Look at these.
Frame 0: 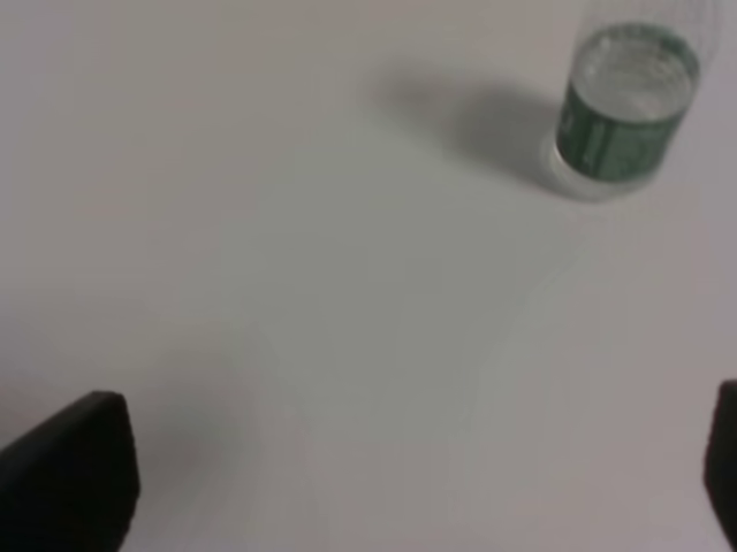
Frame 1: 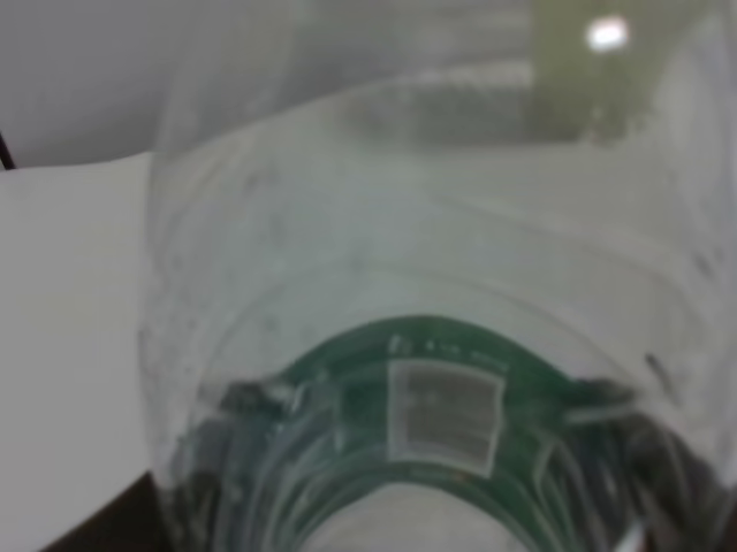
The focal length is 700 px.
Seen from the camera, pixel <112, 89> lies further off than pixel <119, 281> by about 95mm.
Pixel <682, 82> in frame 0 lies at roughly 317mm from the camera.
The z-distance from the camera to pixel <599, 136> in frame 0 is 350mm.
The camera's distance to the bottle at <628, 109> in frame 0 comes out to 330mm.
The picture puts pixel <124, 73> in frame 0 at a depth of 479mm.
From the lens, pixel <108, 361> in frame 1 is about 322mm away.
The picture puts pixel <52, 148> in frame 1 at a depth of 465mm.
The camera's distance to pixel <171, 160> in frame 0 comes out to 437mm.
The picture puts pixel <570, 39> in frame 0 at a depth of 460mm.
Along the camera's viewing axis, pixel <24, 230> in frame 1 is 394mm out.
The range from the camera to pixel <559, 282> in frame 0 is 374mm.
